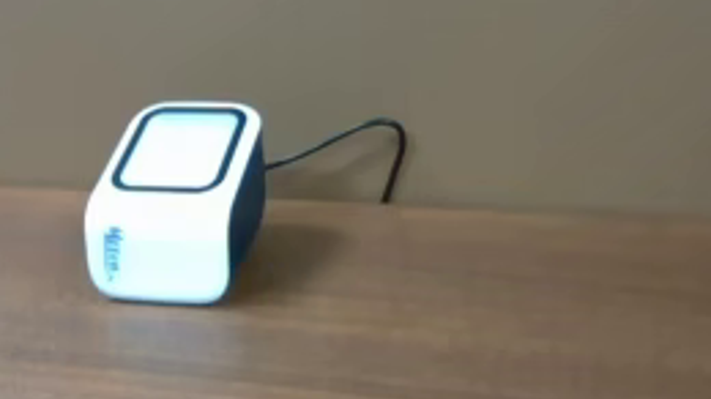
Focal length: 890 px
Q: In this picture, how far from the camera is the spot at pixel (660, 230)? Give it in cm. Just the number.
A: 58.2
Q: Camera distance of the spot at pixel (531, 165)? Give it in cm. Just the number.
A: 61.6
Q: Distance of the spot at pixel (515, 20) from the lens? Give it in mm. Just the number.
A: 579
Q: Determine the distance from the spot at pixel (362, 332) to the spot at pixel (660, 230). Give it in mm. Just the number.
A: 225
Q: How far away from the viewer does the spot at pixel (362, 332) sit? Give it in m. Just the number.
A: 0.485
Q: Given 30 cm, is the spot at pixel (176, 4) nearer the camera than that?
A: No
